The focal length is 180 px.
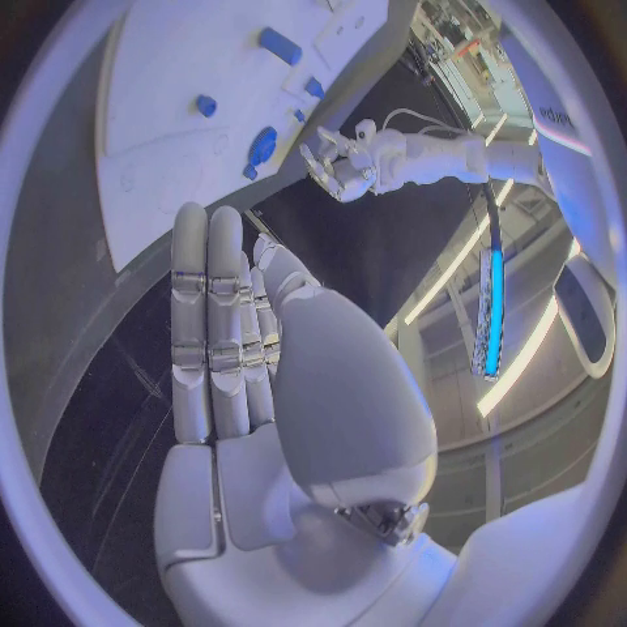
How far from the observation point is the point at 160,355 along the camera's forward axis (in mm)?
542

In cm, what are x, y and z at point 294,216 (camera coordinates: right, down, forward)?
(-6.9, -44.9, 96.3)

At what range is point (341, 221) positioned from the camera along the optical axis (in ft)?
3.044

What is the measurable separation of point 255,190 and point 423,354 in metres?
3.144

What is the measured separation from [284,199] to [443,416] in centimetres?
290.1

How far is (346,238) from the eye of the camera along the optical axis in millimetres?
966

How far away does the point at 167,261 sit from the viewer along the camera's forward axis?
0.224m

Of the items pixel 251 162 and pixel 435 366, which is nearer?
pixel 251 162

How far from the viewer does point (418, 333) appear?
8.786 feet

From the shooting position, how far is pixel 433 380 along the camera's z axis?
2290mm

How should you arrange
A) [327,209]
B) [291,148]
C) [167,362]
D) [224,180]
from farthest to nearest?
[327,209]
[167,362]
[291,148]
[224,180]

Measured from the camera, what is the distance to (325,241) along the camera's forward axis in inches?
39.32

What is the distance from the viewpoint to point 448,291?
2377mm

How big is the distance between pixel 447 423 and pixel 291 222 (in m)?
2.801

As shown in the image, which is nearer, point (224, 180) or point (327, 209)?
point (224, 180)

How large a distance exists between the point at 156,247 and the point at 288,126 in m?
0.282

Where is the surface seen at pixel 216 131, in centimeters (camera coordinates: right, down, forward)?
(-9.8, -15.9, 13.8)

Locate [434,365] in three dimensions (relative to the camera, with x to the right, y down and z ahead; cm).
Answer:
(206.9, 68.0, 236.3)

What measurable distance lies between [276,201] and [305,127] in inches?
26.15

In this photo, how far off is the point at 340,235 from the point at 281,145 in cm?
70.7

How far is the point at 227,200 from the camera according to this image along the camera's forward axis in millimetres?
282

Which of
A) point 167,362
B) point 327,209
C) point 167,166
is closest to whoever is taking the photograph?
point 167,166
